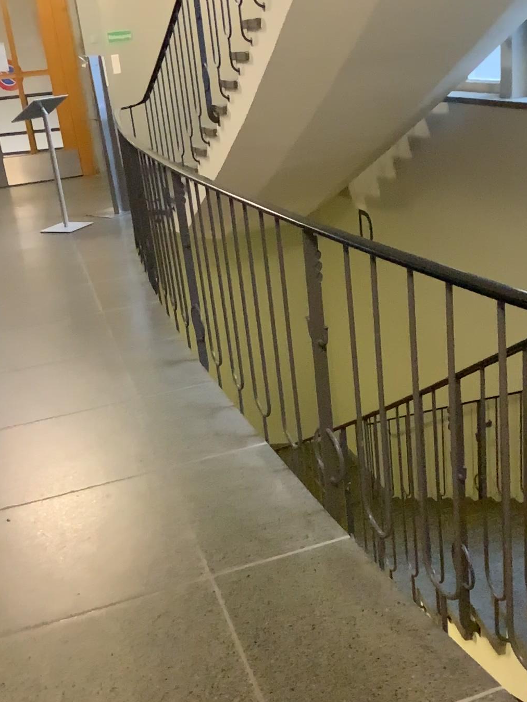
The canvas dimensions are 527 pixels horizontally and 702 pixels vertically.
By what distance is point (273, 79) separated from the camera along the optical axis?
4668 millimetres

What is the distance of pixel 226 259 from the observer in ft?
10.0

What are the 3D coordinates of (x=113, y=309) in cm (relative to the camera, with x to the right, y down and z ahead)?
(-85, -23, 472)

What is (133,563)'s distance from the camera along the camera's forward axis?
2424 mm

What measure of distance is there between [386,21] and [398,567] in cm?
260

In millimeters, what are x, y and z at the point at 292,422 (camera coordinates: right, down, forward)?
(98, 238, 2753)

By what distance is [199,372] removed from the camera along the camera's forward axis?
3.69 metres

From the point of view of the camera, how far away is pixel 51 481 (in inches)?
116

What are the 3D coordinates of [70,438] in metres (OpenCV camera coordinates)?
(-0.75, 0.34, 3.25)

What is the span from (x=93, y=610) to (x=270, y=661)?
0.53 metres

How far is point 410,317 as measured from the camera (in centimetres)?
197

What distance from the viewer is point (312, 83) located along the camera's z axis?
4664mm

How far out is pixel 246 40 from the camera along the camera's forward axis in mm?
4551

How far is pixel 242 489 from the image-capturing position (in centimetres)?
274

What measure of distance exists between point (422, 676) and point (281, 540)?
0.67 meters

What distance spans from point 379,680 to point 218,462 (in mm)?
1181
